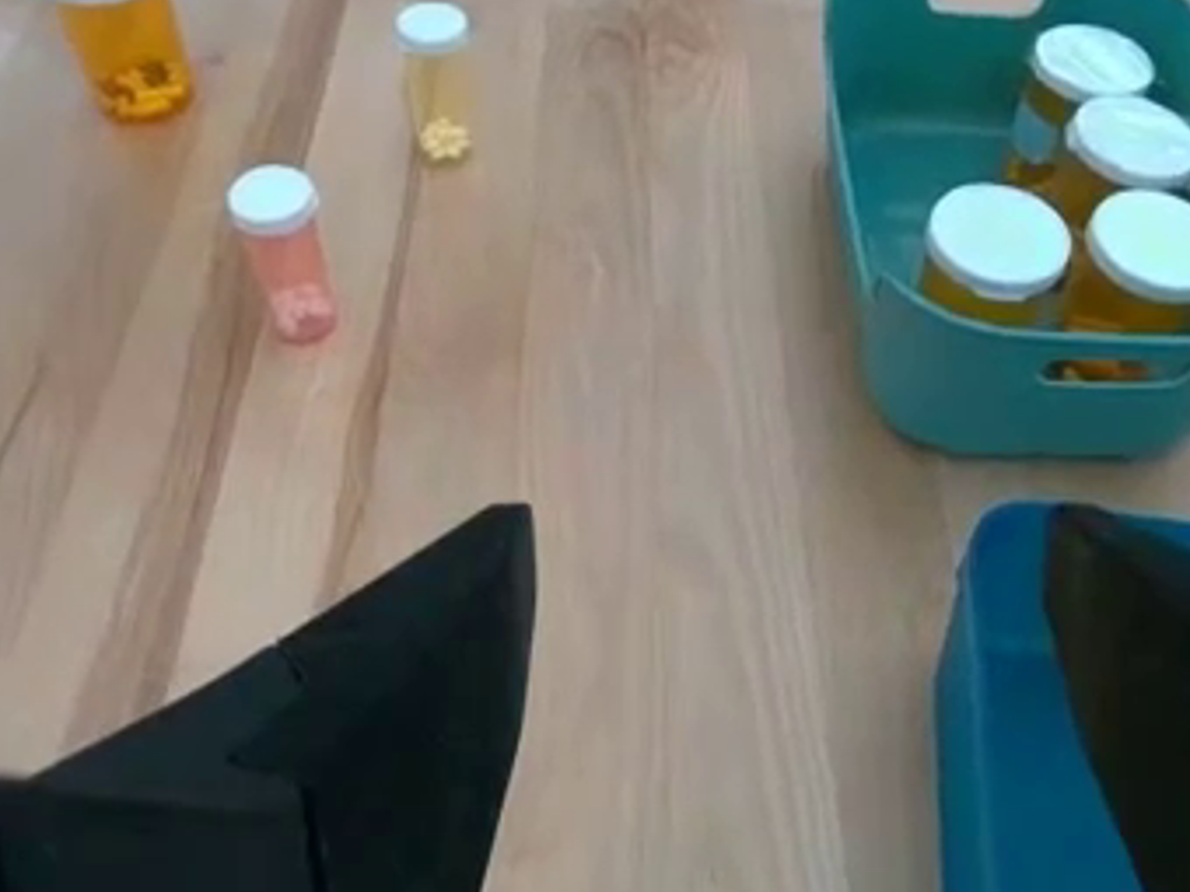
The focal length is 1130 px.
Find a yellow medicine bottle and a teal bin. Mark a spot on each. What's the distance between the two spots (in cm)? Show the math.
Yellow medicine bottle: pixel (1086, 61), depth ≈ 42.3 cm
Teal bin: pixel (925, 64), depth ≈ 48.1 cm
Difference across the image ≈ 5.0 cm
Depth difference = 48.1 - 42.3 = 5.8 cm
Distance = sqrt(difference across the image^2 + depth difference^2) = sqrt(5.0^2 + 5.8^2) = 7.7 cm
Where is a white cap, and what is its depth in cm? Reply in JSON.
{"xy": [1156, 243], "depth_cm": 36.2}
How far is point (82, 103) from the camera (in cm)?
47.5
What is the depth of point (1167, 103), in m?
0.43
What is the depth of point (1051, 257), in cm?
35.4
